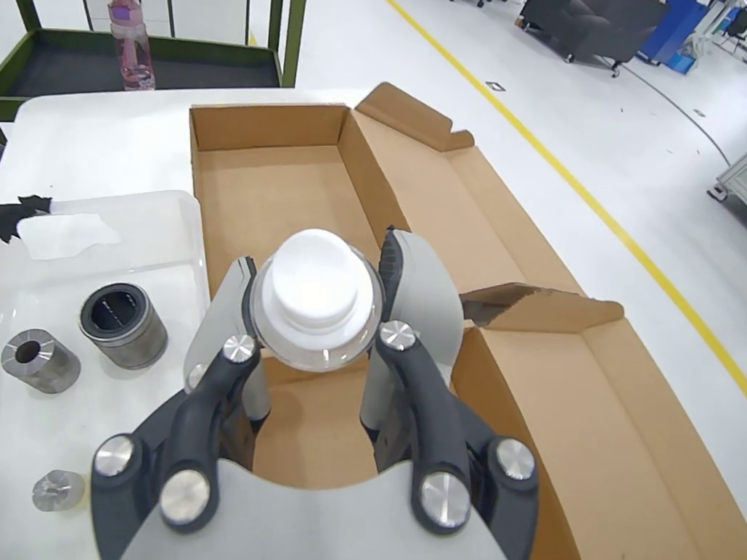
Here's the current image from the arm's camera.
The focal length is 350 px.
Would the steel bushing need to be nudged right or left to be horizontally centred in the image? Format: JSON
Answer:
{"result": "right"}
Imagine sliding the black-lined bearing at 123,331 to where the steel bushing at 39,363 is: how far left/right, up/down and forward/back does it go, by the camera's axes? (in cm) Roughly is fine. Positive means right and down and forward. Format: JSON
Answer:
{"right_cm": -6, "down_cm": 2, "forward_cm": 0}
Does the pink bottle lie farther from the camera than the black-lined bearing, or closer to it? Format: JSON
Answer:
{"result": "farther"}
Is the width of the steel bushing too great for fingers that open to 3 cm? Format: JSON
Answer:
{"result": true}
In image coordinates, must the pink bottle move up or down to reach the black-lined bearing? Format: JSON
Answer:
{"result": "down"}
